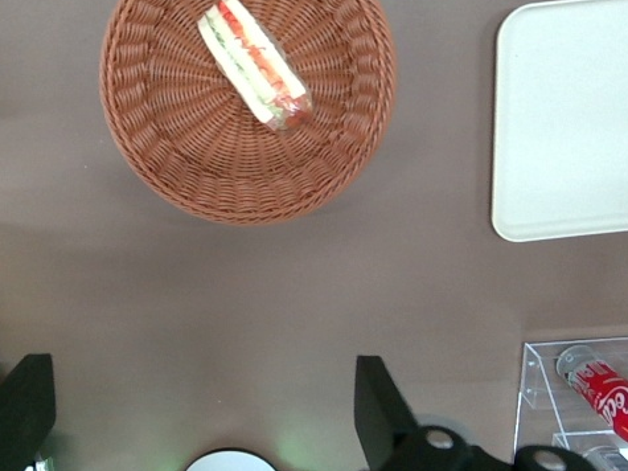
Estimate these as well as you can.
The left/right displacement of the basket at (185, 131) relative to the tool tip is 5.3 cm left.
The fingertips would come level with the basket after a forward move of 41.8 cm.
